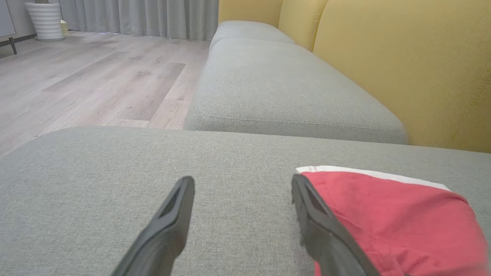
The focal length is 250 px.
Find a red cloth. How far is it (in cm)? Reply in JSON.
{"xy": [408, 220], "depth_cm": 19.8}
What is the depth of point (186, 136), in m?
0.405
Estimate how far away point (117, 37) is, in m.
3.144
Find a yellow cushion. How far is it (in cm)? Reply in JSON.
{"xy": [448, 46], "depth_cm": 56.1}
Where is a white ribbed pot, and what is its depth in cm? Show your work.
Pixel: (45, 12)
Opposite edges: (32, 22), (60, 19)
Apparent span = √((60 − 32)² + (22 − 19)²) = 28 px
Actual span ≈ 28.2 cm
Distance = focal length × actual span / apparent span = 250 × 28.2 / 28 = 251.8 cm
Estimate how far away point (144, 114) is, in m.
1.305
